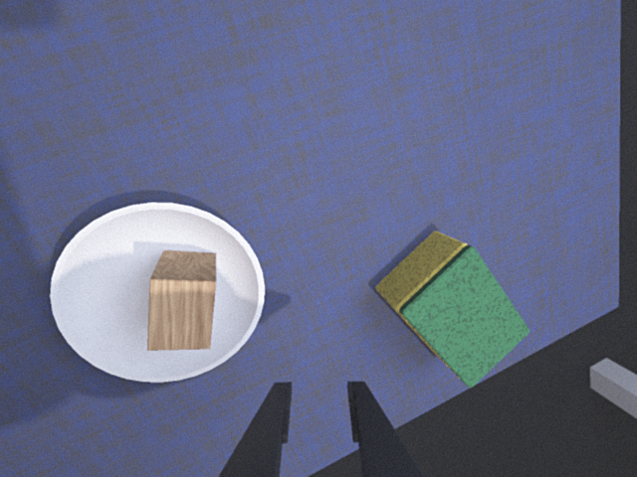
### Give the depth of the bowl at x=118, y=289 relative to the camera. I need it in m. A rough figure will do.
The bowl at x=118, y=289 appears at a camera distance of 0.19 m.

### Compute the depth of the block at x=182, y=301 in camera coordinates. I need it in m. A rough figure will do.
The distance between the lens and the block at x=182, y=301 is 0.15 m.

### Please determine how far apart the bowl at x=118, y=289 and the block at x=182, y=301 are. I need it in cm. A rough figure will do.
Between the bowl at x=118, y=289 and the block at x=182, y=301, the distance is 6 cm.

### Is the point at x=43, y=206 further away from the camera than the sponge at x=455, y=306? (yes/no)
No.

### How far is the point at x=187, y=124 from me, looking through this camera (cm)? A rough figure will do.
The point at x=187, y=124 has a depth from the camera of 18 cm.

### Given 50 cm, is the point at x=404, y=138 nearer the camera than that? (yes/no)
Yes.

